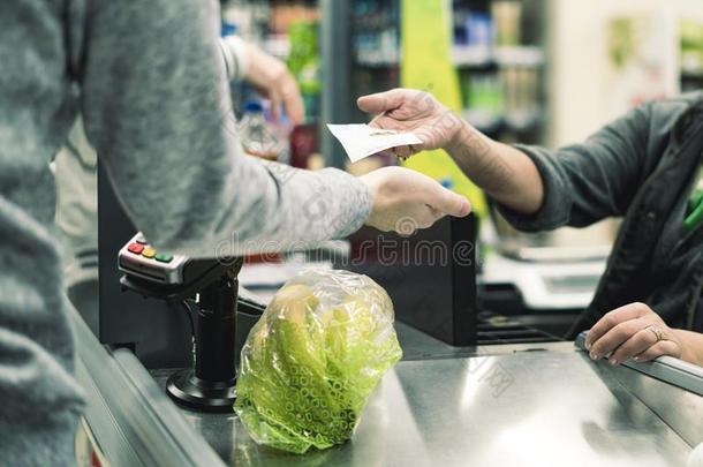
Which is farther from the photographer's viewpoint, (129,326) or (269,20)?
(269,20)

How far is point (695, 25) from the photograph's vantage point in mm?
4805

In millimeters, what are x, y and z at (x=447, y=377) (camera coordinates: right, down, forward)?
(147, 220, 1309)

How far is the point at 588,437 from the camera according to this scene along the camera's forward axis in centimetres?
109

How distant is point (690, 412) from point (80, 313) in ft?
3.52

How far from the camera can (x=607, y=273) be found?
1.95m

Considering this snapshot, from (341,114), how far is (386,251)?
8.71ft

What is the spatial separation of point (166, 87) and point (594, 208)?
1539 mm

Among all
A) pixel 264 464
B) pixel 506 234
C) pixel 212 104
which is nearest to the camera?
pixel 212 104

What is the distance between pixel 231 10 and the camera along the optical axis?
4453mm

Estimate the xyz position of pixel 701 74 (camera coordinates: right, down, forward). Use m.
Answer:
(2.03, -0.92, 4.96)

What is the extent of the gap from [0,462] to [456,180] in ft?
10.4

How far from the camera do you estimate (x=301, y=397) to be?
3.34ft

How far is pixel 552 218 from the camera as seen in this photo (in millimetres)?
2016

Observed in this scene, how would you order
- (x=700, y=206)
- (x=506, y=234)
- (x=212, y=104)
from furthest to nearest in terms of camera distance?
(x=506, y=234)
(x=700, y=206)
(x=212, y=104)

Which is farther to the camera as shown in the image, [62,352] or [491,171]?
[491,171]

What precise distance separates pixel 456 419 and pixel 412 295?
1.67 feet

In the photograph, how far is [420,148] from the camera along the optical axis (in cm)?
159

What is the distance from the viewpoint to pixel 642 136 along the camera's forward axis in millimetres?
2078

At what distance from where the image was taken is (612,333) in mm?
1278

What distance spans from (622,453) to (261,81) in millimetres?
791

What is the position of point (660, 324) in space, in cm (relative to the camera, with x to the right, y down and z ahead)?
(47, 14, 130)

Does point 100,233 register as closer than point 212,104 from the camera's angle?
No
